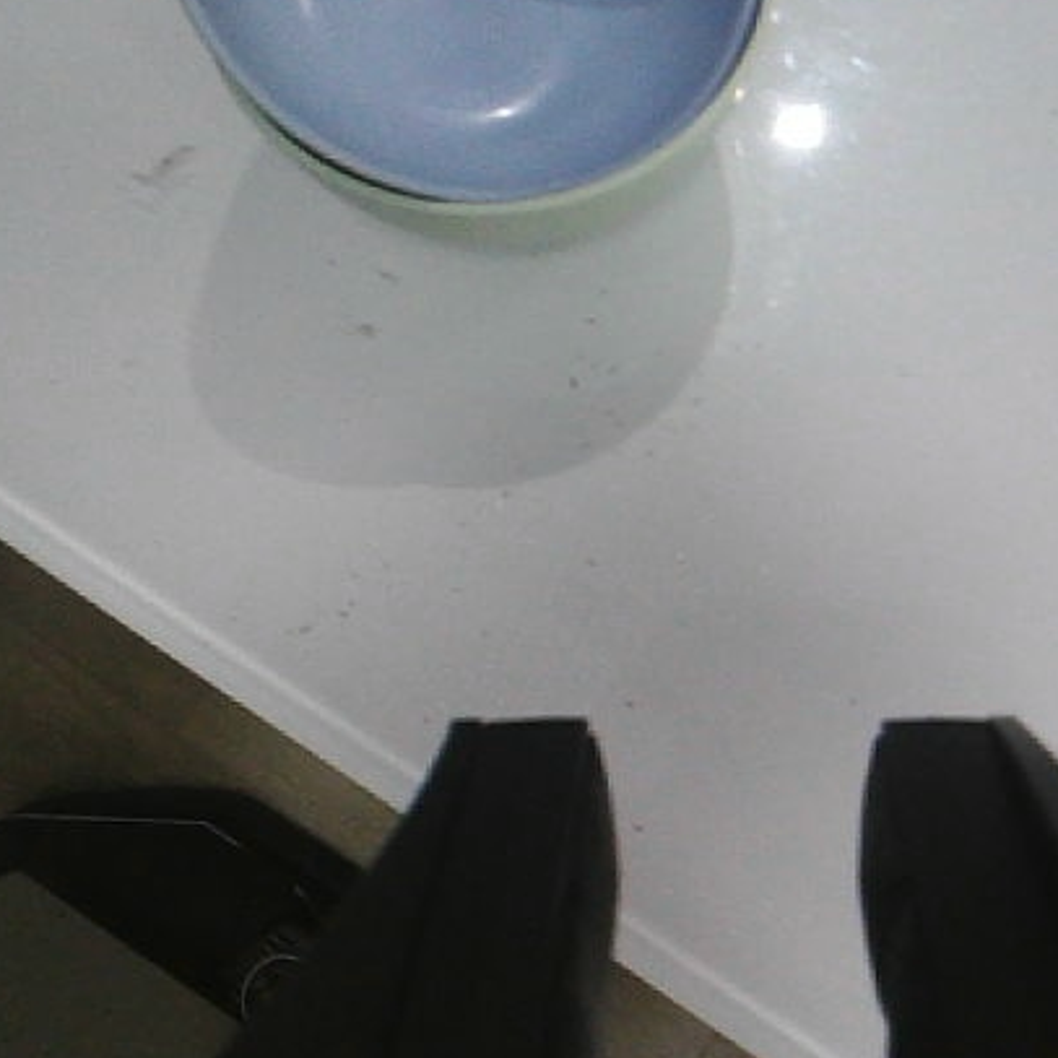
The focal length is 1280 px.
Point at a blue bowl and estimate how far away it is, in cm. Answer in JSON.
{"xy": [469, 40], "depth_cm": 34.6}
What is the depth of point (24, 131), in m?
0.35
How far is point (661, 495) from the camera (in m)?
0.33
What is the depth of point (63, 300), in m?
0.34
